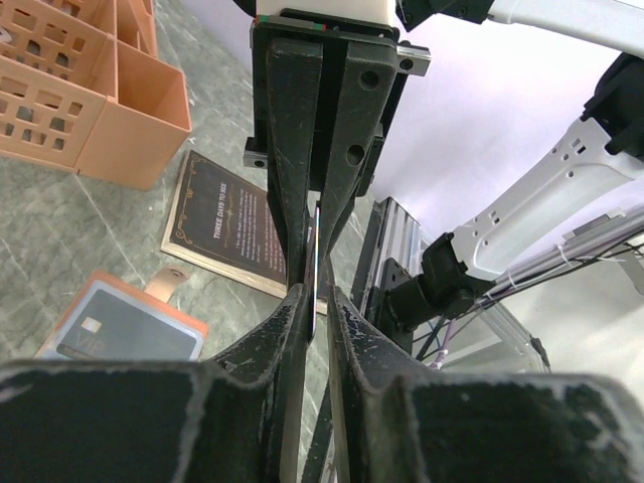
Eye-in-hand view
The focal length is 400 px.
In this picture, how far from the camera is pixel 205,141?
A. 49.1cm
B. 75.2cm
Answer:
A
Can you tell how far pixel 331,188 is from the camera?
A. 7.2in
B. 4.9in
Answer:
A
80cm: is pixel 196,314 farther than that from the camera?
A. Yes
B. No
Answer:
B
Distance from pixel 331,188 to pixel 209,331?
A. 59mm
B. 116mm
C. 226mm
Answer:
C
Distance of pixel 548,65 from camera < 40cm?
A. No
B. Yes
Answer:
A
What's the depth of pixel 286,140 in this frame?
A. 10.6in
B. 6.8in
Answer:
B
